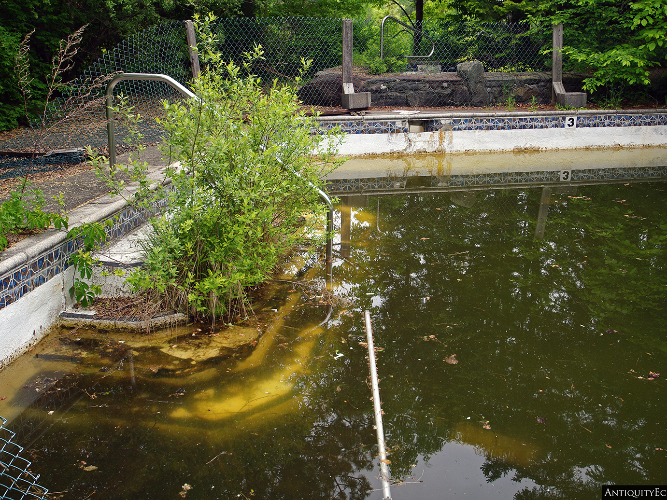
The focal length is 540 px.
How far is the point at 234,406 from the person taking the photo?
289cm

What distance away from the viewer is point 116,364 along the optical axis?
3.26m

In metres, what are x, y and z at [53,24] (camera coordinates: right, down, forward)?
(-5.39, -4.35, 10.35)

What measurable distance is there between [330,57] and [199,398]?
9667mm

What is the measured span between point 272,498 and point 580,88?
11.0 meters

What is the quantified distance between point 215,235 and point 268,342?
812 mm

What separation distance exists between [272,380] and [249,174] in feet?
4.64

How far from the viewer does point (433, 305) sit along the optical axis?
399cm

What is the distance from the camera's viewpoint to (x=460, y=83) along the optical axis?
10837 millimetres

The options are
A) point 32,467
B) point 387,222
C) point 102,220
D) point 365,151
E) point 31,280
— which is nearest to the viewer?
point 32,467

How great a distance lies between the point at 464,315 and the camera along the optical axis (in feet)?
12.6

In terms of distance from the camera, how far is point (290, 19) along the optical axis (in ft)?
35.7

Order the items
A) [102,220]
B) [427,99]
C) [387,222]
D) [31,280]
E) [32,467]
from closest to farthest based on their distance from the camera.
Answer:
[32,467], [31,280], [102,220], [387,222], [427,99]

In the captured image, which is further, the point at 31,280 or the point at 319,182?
the point at 319,182

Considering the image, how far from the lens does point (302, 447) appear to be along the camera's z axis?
8.48 ft

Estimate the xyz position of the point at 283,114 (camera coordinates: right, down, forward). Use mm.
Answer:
(-355, -962, 3801)

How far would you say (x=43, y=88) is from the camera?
34.9 ft

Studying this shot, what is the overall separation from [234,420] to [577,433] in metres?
1.74

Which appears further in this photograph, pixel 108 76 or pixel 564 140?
pixel 564 140

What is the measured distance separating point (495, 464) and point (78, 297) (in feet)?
9.22

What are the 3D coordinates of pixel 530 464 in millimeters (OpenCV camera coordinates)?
(917, 999, 2500)

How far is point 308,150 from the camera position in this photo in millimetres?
4168
